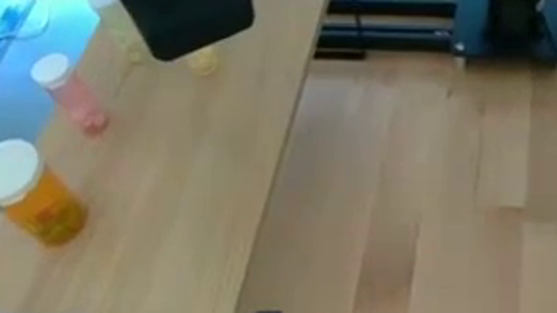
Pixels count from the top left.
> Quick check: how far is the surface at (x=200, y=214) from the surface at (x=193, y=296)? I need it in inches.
2.5 in
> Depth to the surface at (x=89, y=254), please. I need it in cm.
44.8 cm
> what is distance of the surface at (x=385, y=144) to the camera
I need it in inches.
24.7 in
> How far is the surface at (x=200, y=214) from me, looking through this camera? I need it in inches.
17.5 in
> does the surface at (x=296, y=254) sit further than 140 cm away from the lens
Nope
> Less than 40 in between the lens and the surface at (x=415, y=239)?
Yep
